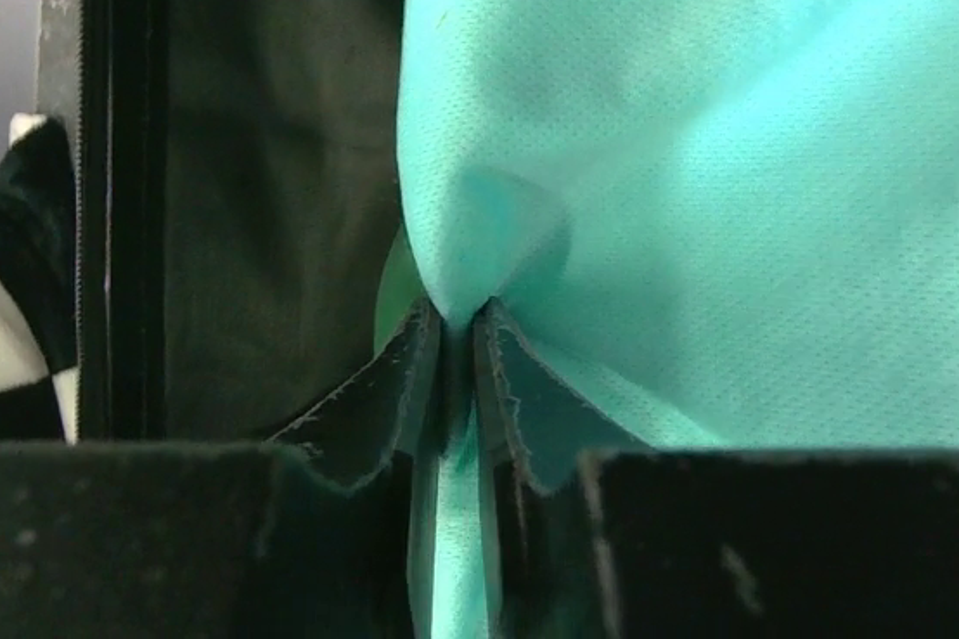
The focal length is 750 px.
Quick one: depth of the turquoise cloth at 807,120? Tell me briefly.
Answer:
14.6cm or so.
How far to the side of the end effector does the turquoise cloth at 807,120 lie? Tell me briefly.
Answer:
Maybe 6.9cm to the right.
